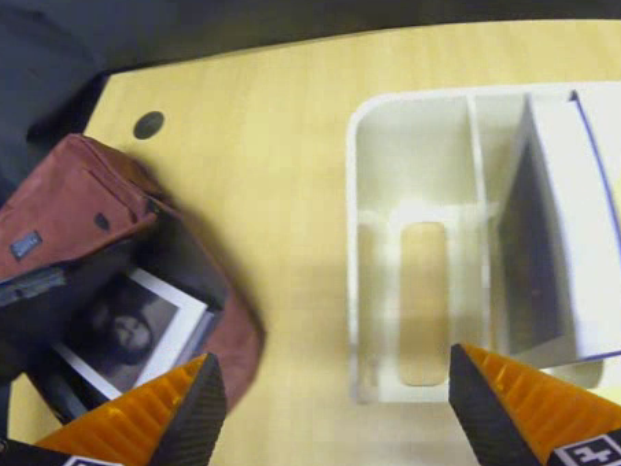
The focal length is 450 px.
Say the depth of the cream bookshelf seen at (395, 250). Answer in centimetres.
It's 44.4 cm away.
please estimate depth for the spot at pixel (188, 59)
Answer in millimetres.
I'd say 631 mm.
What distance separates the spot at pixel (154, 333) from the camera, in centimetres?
Roughly 43.4 cm.
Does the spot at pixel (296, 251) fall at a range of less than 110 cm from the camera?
yes
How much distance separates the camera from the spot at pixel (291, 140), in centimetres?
54.4 cm, roughly.
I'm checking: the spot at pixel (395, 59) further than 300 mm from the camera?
yes
